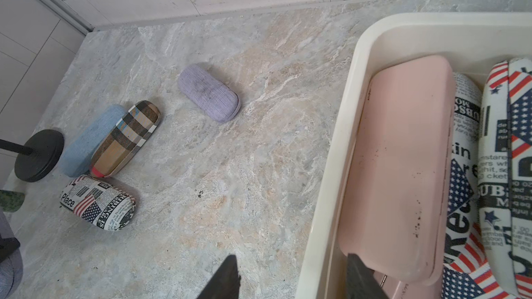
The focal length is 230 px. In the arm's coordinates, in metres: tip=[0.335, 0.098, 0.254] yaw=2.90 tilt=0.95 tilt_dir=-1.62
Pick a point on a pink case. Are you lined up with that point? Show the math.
Pink case: pixel (397, 164)
Spot straight below the gripper: (315, 261)
Gap right in the picture: about 0.063 m
Gap up in the picture: about 0.061 m
Picture right, in the arm's axes = (cos(yaw), sin(yaw)) = (cos(2.90), sin(2.90)) = (-0.971, 0.239)
Picture up, in the arm's axes = (-sin(yaw), cos(yaw)) = (-0.239, -0.971)
Move = gap right * picture right + gap up * picture up = 0.063 * (-0.971, 0.239) + 0.061 * (-0.239, -0.971) = (-0.076, -0.044) m
New position = tip + move = (0.335, 0.098) + (-0.076, -0.044) = (0.259, 0.054) m
Length of the move = sqrt((-0.076)^2 + (-0.044)^2) = 0.088 m
Lined up (within 0.02 m)? 0.088 >= 0.02, so no
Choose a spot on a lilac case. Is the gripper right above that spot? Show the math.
Lilac case: pixel (208, 92)
Spot straight below the gripper: (315, 261)
Gap right in the picture: about -0.209 m
Gap up in the picture: about 0.256 m
Picture right, in the arm's axes = (cos(yaw), sin(yaw)) = (cos(2.90), sin(2.90)) = (-0.971, 0.239)
Picture up, in the arm's axes = (-sin(yaw), cos(yaw)) = (-0.239, -0.971)
Move = gap right * picture right + gap up * picture up = -0.209 * (-0.971, 0.239) + 0.256 * (-0.239, -0.971) = (0.142, -0.299) m
New position = tip + move = (0.335, 0.098) + (0.142, -0.299) = (0.477, -0.201) m
Length of the move = sqrt(0.142^2 + (-0.299)^2) = 0.331 m
Lined up (within 0.02 m)? 0.331 >= 0.02, so no
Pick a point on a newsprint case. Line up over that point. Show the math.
Newsprint case: pixel (98, 207)
Spot straight below the gripper: (315, 261)
Gap right in the picture: about -0.392 m
Gap up in the picture: about 0.070 m
Picture right, in the arm's axes = (cos(yaw), sin(yaw)) = (cos(2.90), sin(2.90)) = (-0.971, 0.239)
Picture up, in the arm's axes = (-sin(yaw), cos(yaw)) = (-0.239, -0.971)
Move = gap right * picture right + gap up * picture up = -0.392 * (-0.971, 0.239) + 0.070 * (-0.239, -0.971) = (0.364, -0.162) m
New position = tip + move = (0.335, 0.098) + (0.364, -0.162) = (0.699, -0.064) m
Length of the move = sqrt(0.364^2 + (-0.162)^2) = 0.398 m
Lined up to begin with (within 0.02 m)? 0.398 >= 0.02, so no
